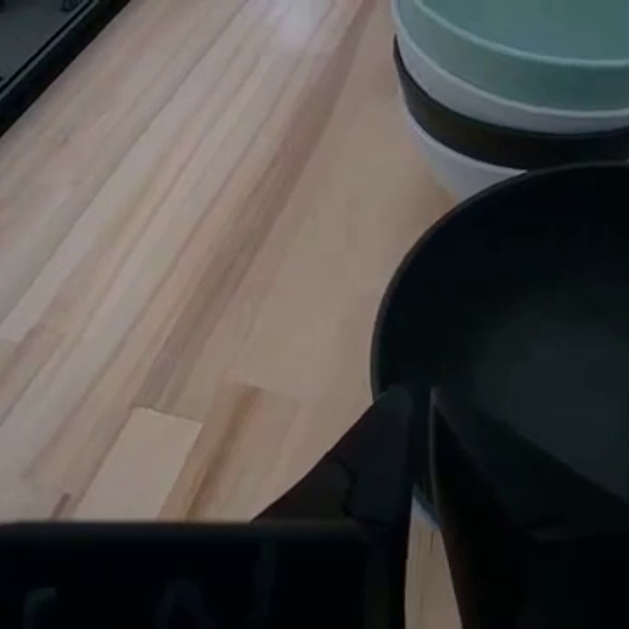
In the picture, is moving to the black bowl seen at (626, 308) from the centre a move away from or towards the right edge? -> towards
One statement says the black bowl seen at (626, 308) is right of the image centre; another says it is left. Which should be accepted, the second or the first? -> the first
